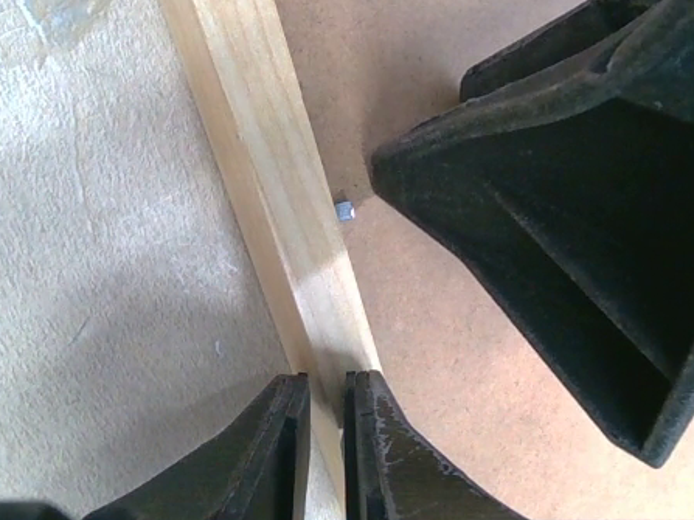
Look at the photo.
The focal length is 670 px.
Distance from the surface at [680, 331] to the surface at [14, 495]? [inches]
4.7
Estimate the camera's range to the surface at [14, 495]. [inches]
5.0
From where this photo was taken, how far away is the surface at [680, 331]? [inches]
3.6
